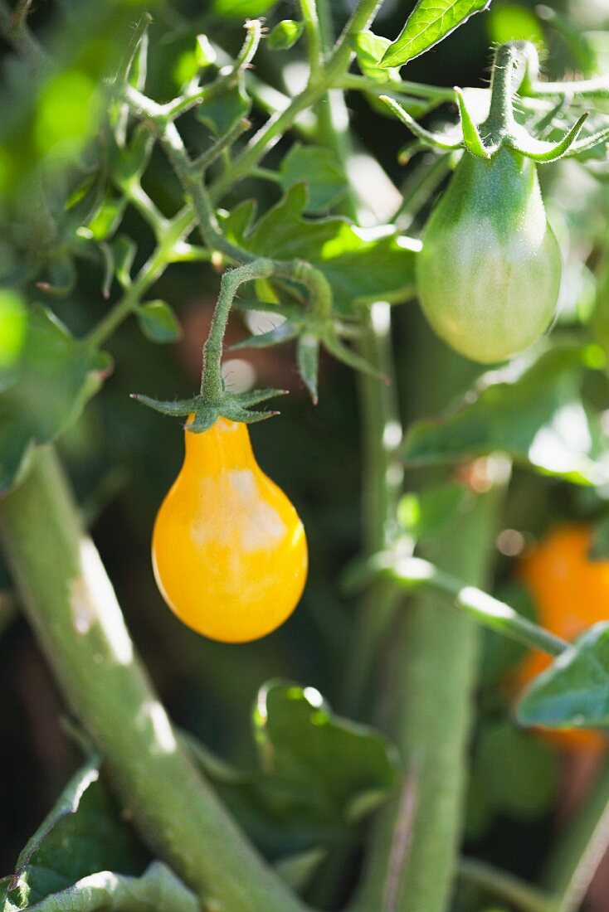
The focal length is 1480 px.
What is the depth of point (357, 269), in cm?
31.9
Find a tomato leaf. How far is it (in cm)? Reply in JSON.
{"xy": [303, 773], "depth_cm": 39.1}
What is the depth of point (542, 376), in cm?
40.9
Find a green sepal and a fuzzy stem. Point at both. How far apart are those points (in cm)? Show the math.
Green sepal: at (215, 408), depth ≈ 28.4 cm
Fuzzy stem: at (504, 89), depth ≈ 28.5 cm
Gap in the image plane ≈ 8.3 cm
Depth gap = 28.5 − 28.4 = 0.1 cm
Straight-line distance = √(gap in the image plane² + depth gap²) = √(8.3² + 0.1²) = 8.3 cm
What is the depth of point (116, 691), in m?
0.353
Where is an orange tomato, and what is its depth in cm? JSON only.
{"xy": [227, 540], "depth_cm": 29.1}
